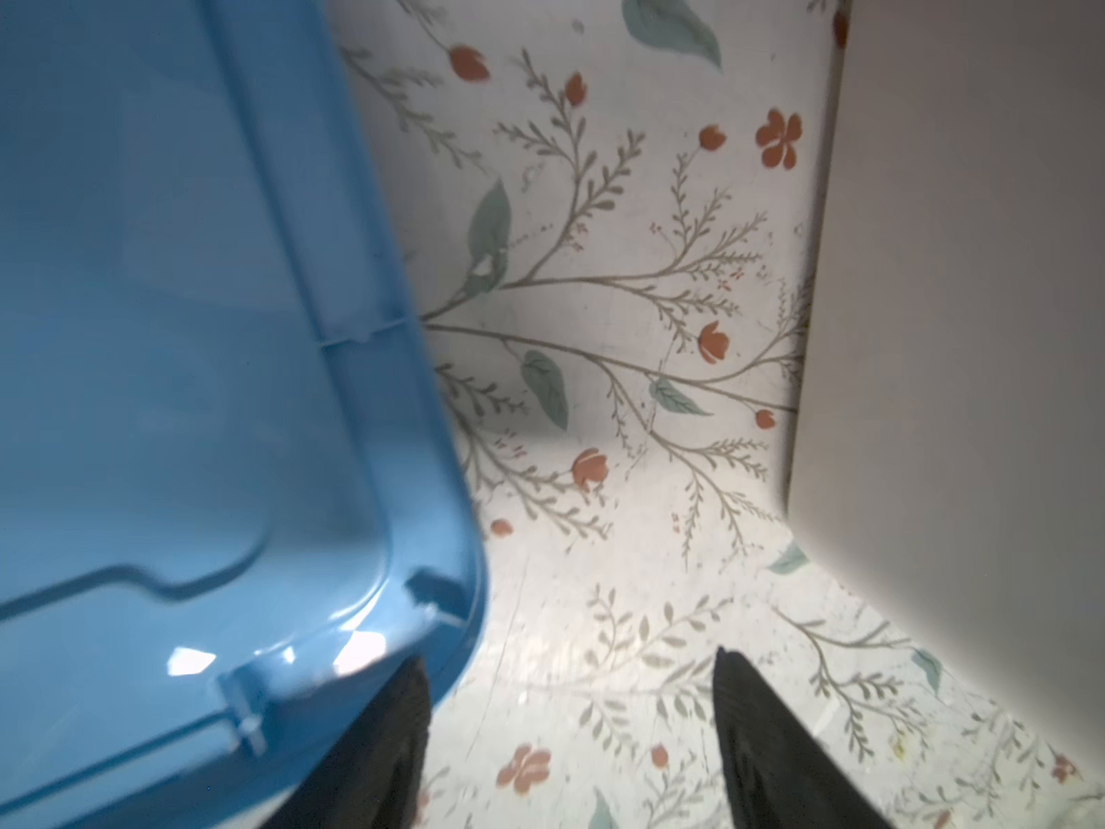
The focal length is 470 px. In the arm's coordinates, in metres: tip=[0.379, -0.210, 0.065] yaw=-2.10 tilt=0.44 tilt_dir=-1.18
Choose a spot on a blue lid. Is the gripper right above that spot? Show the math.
Blue lid: pixel (195, 539)
Going straight down, the gripper lands at: (522, 577)
Gap right in the image ≈ -0.079 m
Gap up in the image ≈ 0.021 m
Image right, in the arm's axes = (cos(yaw), sin(yaw)) = (cos(-2.10), sin(-2.10)) = (-0.505, -0.863)
Image up, in the arm's axes = (-sin(yaw), cos(yaw)) = (0.863, -0.505)
Move = gap right × image right + gap up × image up = -0.079 × (-0.505, -0.863) + 0.021 × (0.863, -0.505) = (0.058, 0.058) m
Target = tip + move = (0.379, -0.210) + (0.058, 0.058) = (0.437, -0.152) m
Distance to move = √(0.058² + 0.058²) = 0.082 m
Lined up (within 0.02 m)? 0.082 ≥ 0.02, so no
